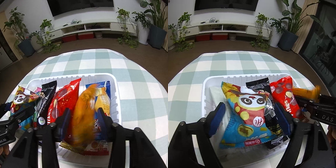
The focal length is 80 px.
The camera depth at the tray near (117, 90) is sixteen centimetres.
Between the orange packet near (84, 113) and point (48, 51), the one lying at greater depth is point (48, 51).
Of point (80, 27) and the red bag near (62, 101), the one sitting further away is point (80, 27).
The picture puts point (45, 105) at a depth of fourteen centimetres.
Seen from the camera, point (56, 62) lies at a depth of thirty-two centimetres.
Point (124, 102) lies at roughly sixteen centimetres from the camera.
